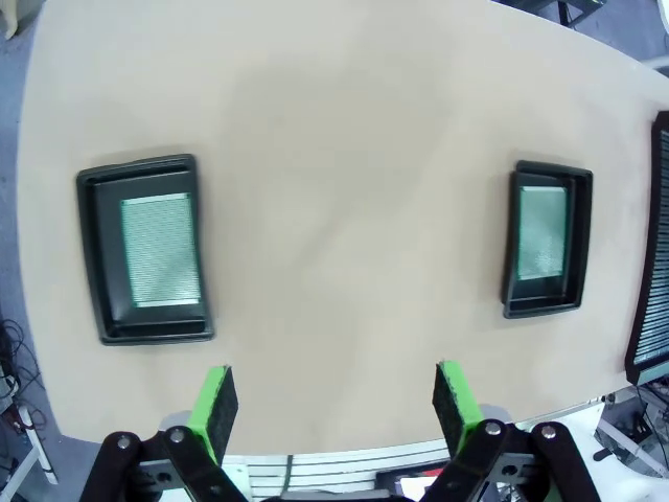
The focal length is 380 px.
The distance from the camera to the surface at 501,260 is 44.0 centimeters.
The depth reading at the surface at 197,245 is 35.5 centimeters.
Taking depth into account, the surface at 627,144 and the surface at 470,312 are 37.7 centimeters apart.
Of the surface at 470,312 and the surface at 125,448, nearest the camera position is the surface at 125,448.
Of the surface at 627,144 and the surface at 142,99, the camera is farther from the surface at 627,144.
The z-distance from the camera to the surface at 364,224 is 40.7 centimeters.
